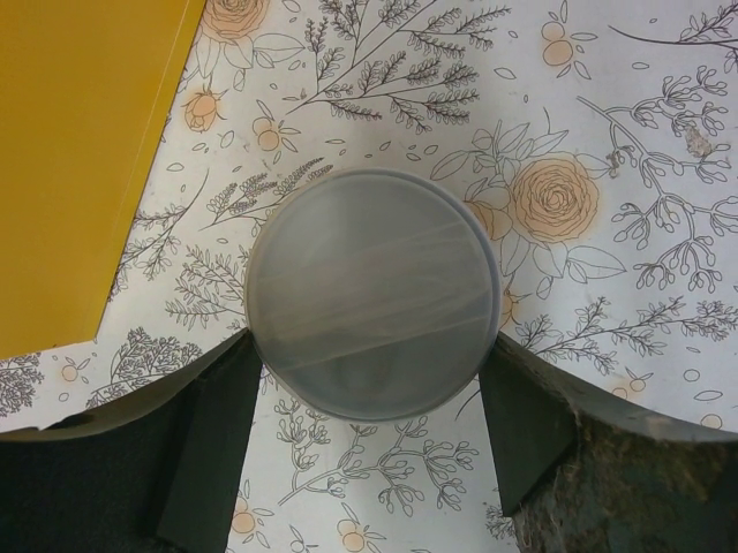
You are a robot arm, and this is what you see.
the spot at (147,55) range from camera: 0.20 metres
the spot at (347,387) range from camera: 0.14 metres
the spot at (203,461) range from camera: 0.10 metres
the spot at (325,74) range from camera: 0.21 metres
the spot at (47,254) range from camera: 0.19 metres
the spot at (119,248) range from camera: 0.23 metres
